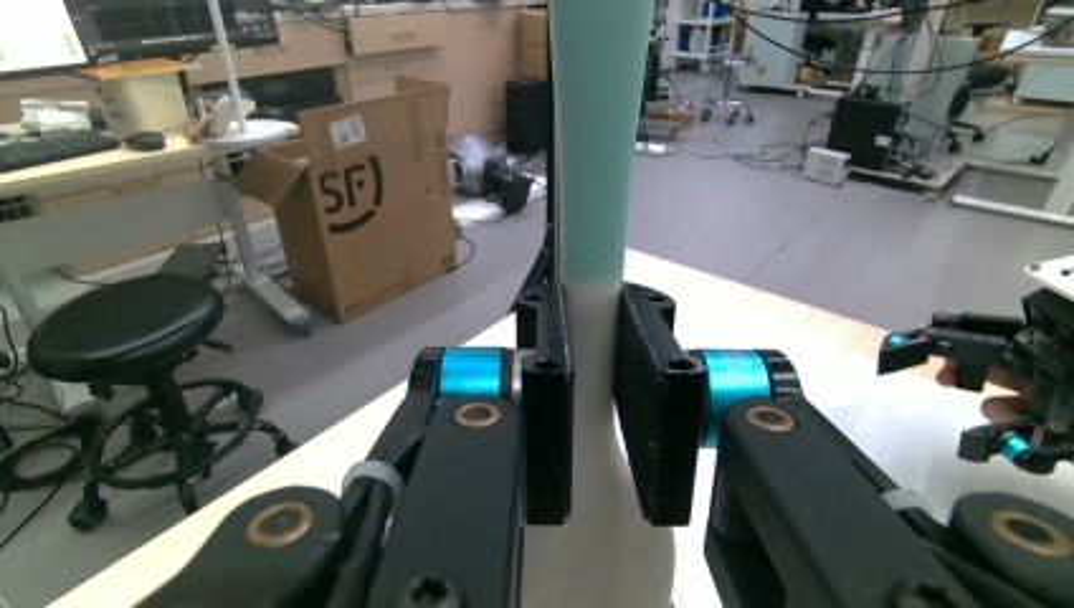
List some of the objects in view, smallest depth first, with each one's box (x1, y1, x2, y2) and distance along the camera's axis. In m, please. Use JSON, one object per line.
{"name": "black round stool", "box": [28, 274, 294, 529], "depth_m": 0.984}
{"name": "black computer mouse", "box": [124, 132, 165, 152], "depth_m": 1.240}
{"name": "black keyboard", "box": [0, 129, 119, 172], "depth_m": 1.252}
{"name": "white desk lamp", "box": [203, 0, 291, 149], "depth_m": 1.348}
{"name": "cardboard box", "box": [236, 79, 456, 322], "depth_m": 1.697}
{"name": "black computer tower", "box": [826, 94, 907, 172], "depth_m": 2.952}
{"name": "white power adapter box", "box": [803, 147, 851, 187], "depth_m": 3.041}
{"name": "black computer tower", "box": [504, 79, 552, 155], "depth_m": 3.230}
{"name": "cardboard box", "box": [517, 8, 550, 81], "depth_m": 3.255}
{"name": "office chair", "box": [945, 63, 1011, 155], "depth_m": 3.398}
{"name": "office chair", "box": [699, 53, 755, 127], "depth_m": 4.798}

